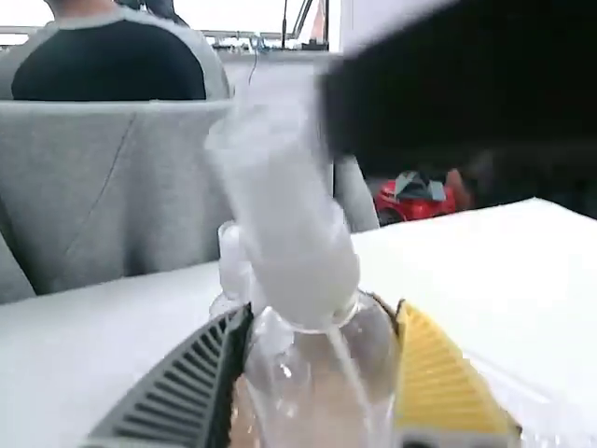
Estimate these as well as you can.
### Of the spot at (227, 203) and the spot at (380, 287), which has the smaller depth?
The spot at (380, 287)

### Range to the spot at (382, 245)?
About 0.541m

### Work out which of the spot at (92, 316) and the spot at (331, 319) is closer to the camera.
The spot at (331, 319)

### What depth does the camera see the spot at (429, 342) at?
About 0.101m

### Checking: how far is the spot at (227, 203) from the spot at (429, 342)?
About 0.432m

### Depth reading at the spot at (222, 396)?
About 0.091m

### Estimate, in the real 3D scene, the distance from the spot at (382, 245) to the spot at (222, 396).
About 0.467m

